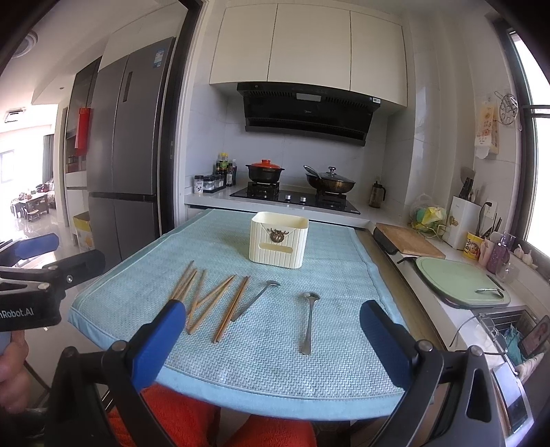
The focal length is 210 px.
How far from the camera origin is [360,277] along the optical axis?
59.5 cm

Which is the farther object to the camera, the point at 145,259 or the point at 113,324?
the point at 145,259

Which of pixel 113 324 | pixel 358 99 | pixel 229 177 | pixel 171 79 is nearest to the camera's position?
pixel 113 324

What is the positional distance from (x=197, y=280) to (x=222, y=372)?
279 mm

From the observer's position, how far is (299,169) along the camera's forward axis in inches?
60.86

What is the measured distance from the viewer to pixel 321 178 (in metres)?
1.153

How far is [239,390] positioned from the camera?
0.256 m

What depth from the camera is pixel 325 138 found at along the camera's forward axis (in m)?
1.373

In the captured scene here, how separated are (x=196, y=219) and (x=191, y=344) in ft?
2.354

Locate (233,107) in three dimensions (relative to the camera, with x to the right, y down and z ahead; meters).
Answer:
(-0.306, -1.044, 1.440)

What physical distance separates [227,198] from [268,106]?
28.68 inches

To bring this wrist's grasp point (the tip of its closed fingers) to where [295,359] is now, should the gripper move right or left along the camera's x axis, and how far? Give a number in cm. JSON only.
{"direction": "right", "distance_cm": 3.8}

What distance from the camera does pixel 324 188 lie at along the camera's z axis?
1213mm

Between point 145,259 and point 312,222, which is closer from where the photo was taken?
point 145,259

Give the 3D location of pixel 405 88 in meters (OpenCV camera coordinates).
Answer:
(0.841, -0.941, 0.874)

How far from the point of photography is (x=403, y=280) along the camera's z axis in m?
0.588

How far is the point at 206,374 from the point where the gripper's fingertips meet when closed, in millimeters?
250

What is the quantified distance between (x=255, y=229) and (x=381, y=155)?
1.352m

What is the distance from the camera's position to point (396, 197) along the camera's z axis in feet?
3.740

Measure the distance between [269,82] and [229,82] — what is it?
0.843ft

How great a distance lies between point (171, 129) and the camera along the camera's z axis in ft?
3.077

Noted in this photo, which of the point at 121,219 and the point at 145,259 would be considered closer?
the point at 145,259

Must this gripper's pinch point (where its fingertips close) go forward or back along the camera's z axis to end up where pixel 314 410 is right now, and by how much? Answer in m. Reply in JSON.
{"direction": "forward", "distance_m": 0.102}

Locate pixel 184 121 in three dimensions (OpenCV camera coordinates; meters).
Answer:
(-0.469, -0.626, 0.945)

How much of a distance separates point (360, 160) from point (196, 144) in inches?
46.33

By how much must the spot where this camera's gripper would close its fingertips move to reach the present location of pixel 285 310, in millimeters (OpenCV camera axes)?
(28, 121, 310)

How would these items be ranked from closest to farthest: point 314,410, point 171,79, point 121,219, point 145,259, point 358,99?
point 314,410 < point 145,259 < point 171,79 < point 358,99 < point 121,219
